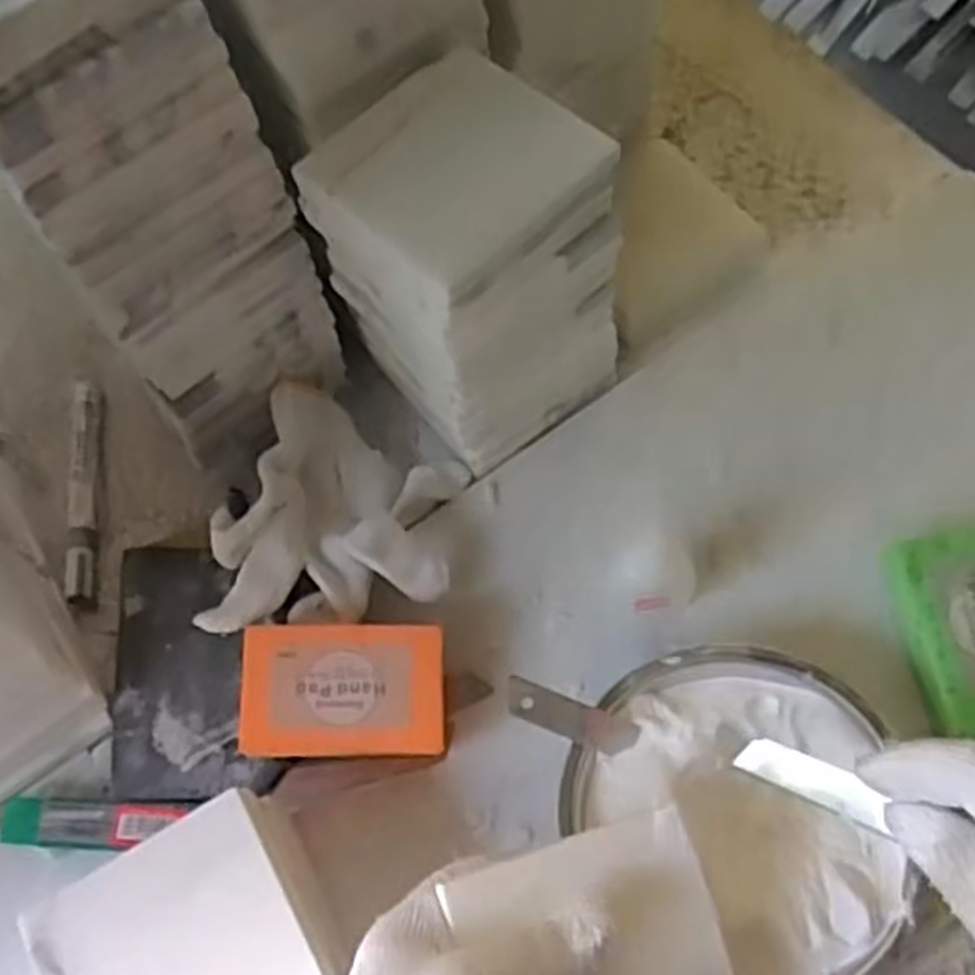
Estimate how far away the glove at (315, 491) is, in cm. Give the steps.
Opposite edges: (193, 623), (468, 473)
Physical span across the view ≈ 16.5 cm
Span in pixels = √((468 - 193)² + (623 - 473)²) = 313 px
Focal length ≈ 1010 px
Distance = focal length × physical span / span in pixels = 1010 × 16.5 / 313 = 53.2 cm
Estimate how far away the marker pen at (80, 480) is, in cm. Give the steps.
Opposite edges: (87, 380), (78, 607)
Physical span across the view ≈ 13.3 cm
Span in pixels = √((87 - 78)² + (607 - 380)²) = 227 px
Distance = focal length × physical span / span in pixels = 1010 × 13.3 / 227 = 59.2 cm
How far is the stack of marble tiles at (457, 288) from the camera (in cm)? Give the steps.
Opposite edges: (389, 91), (600, 392)
Physical span across the view ≈ 18.3 cm
Span in pixels = √((600 - 389)² + (392 - 91)²) = 368 px
Distance = focal length × physical span / span in pixels = 1010 × 18.3 / 368 = 50.2 cm
